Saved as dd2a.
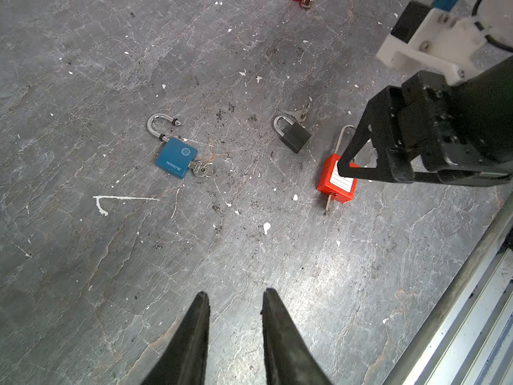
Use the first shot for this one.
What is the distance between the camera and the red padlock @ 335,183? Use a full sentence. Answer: As far as I can tell, the red padlock @ 335,183 is 26.9 centimeters from the camera.
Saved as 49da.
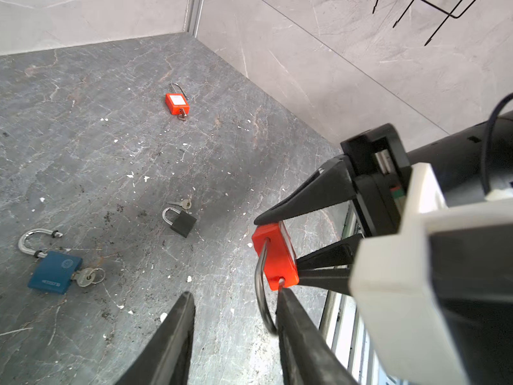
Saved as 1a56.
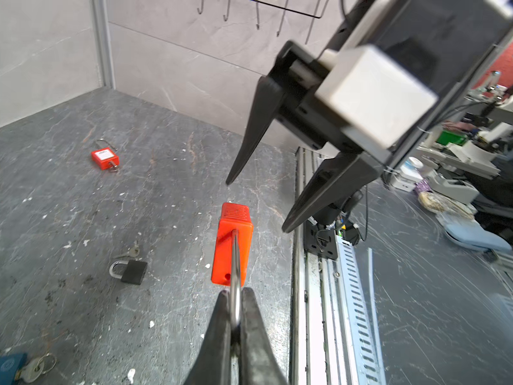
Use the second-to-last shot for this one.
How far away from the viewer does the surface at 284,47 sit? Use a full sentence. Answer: The surface at 284,47 has a depth from the camera of 66.2 centimeters.
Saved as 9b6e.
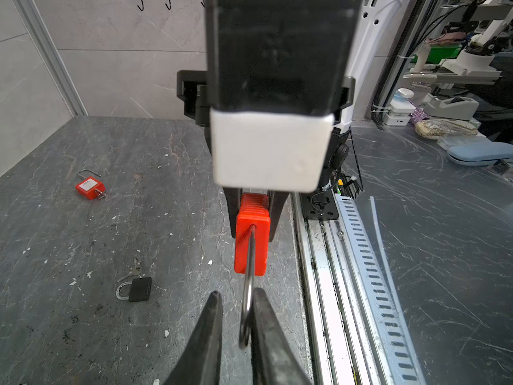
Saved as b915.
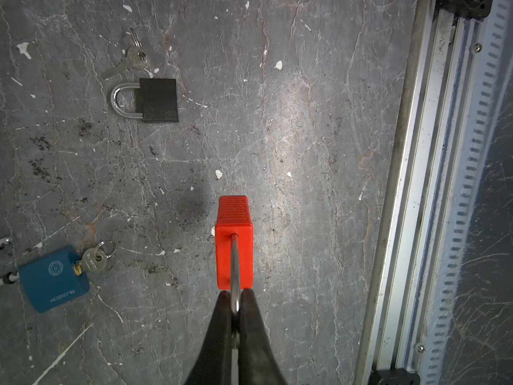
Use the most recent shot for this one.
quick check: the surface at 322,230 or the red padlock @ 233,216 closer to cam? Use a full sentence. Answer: Looking at the surface at 322,230 and the red padlock @ 233,216, what sits nearer the lens is the red padlock @ 233,216.
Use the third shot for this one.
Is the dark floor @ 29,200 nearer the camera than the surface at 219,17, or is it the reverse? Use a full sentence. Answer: Of the dark floor @ 29,200 and the surface at 219,17, the lower depth value goes to the dark floor @ 29,200.
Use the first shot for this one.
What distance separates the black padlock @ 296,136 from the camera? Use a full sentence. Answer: The camera sees the black padlock @ 296,136 at a depth of 28.7 centimeters.
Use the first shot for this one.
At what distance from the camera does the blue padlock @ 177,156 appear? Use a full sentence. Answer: The distance from the camera to the blue padlock @ 177,156 is 23.8 centimeters.
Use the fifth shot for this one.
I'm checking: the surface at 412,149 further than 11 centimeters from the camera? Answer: Yes.
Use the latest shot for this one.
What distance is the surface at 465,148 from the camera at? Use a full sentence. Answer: From the lens, the surface at 465,148 is about 29.2 centimeters away.
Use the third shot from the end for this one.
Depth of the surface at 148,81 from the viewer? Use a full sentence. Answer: The camera is separated from the surface at 148,81 by 72.3 centimeters.
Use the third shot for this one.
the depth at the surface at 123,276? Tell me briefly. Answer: The depth of the surface at 123,276 is 30.8 centimeters.
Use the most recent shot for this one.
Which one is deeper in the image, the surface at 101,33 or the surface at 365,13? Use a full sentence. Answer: In terms of distance to the camera, between the surface at 365,13 and the surface at 101,33 the larger belongs to the surface at 365,13.
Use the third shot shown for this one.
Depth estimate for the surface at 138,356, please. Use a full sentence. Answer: The photo places the surface at 138,356 at a depth of 26.5 centimeters.
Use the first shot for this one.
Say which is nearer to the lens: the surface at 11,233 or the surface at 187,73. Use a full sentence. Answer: Of the two, the surface at 11,233 and the surface at 187,73, the one nearest the camera is the surface at 11,233.
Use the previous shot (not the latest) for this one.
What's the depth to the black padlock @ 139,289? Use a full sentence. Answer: As far as I can tell, the black padlock @ 139,289 is 32.8 centimeters from the camera.
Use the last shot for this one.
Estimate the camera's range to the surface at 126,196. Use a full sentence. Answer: Looking through the camera, the surface at 126,196 is about 17.4 centimeters away.
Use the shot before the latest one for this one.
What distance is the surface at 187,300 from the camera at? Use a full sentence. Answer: Measured from the camera, the surface at 187,300 is 33.3 centimeters away.
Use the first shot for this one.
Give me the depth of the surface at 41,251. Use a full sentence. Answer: From the lens, the surface at 41,251 is about 19.8 centimeters away.
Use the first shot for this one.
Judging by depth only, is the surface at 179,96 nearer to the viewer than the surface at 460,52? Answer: No.
